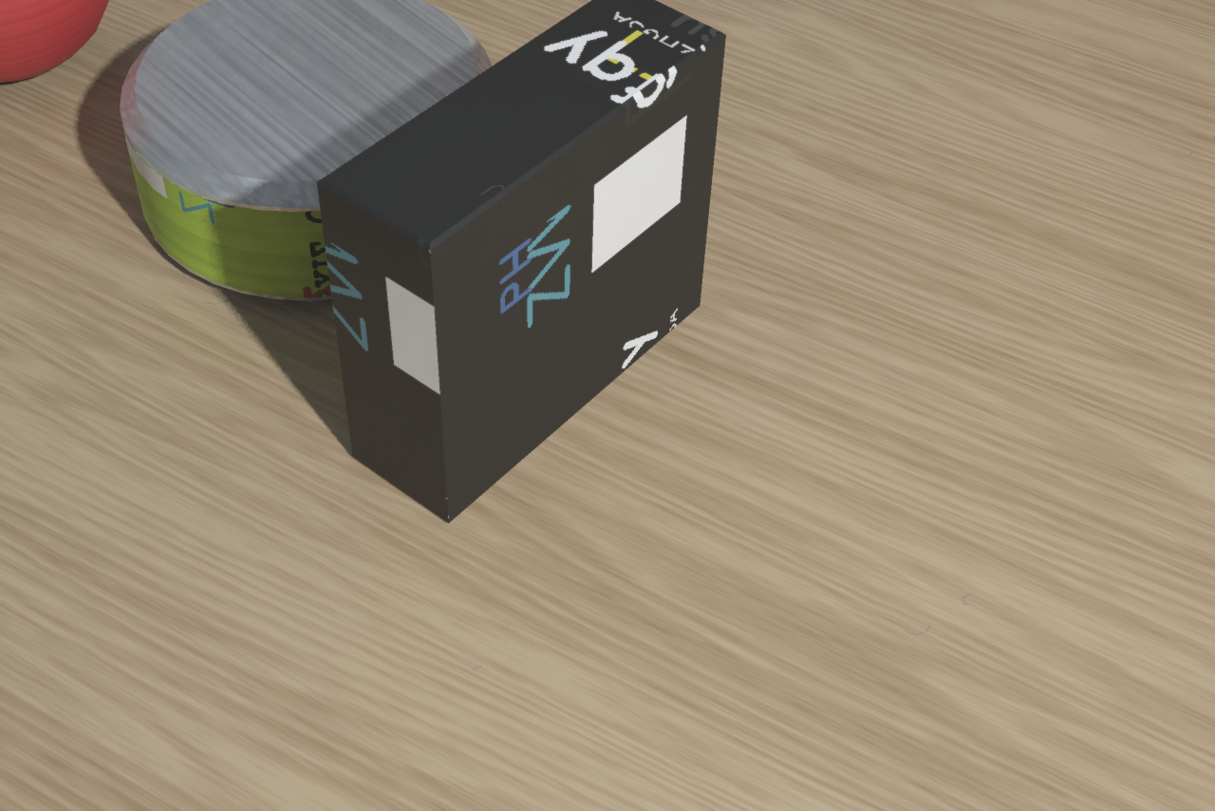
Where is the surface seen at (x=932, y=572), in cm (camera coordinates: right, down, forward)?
(6.4, 3.3, 32.4)

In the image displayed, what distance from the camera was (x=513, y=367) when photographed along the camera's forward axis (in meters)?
0.32

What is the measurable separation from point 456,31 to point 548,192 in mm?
105

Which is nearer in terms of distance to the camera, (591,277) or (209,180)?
(591,277)

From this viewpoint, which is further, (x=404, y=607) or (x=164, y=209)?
(x=164, y=209)

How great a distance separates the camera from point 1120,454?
1.137 feet

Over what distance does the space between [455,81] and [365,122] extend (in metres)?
0.03

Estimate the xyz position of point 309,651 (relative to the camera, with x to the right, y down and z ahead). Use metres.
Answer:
(-0.056, 0.046, 0.307)

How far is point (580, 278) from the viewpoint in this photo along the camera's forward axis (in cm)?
32.1

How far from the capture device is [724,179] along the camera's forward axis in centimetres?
40.5

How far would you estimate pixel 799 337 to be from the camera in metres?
0.37

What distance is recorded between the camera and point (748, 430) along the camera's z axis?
348mm

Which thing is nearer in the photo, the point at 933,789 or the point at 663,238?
the point at 933,789

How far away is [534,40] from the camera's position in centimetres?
31.5

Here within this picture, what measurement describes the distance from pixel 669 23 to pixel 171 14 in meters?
0.18

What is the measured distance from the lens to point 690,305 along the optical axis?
14.50 inches

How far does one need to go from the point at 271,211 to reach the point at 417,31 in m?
0.07
